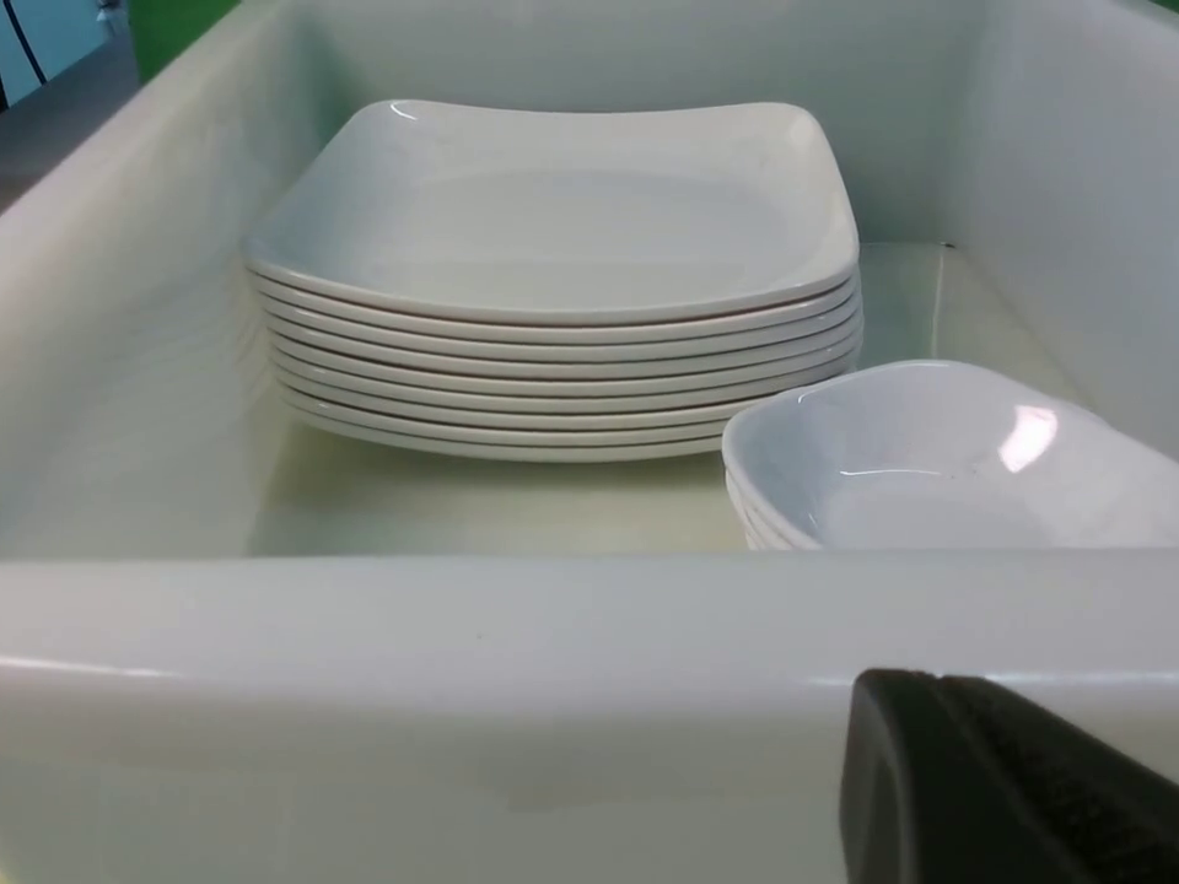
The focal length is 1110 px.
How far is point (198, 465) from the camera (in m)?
0.358
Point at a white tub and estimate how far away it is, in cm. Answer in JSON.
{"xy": [259, 652], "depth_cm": 14.0}
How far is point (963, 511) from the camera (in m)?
0.353
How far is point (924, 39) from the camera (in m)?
0.550
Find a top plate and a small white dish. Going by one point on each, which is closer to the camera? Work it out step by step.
Top plate: pixel (467, 213), depth ≈ 49.9 cm
Small white dish: pixel (914, 456), depth ≈ 37.0 cm
Comparison: 37.0 < 49.9
Closer to the camera: small white dish
